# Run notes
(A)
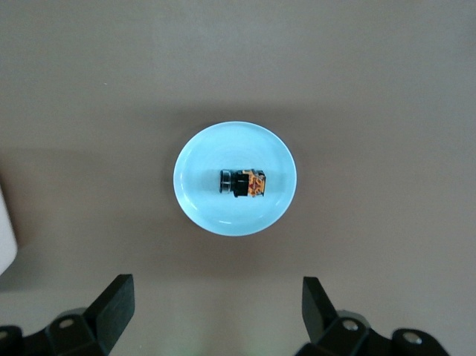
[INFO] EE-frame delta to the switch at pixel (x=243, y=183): 19 millimetres right, 21 millimetres up, 268 millimetres forward
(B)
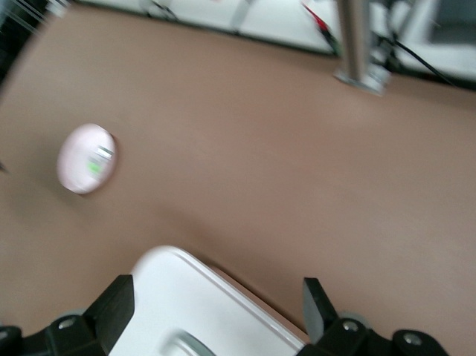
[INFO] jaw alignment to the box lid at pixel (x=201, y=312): 38 millimetres left, 143 millimetres down
